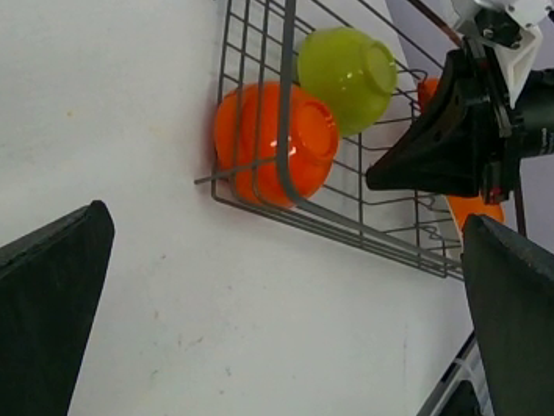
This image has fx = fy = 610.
1. Along the gripper's pointing direction, how far is the fingertip plane from the lime green bowl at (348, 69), in millimetres? No need to be exact.
336 millimetres
2. Is the lime green bowl leftwards compared to the claw? Yes or no?
No
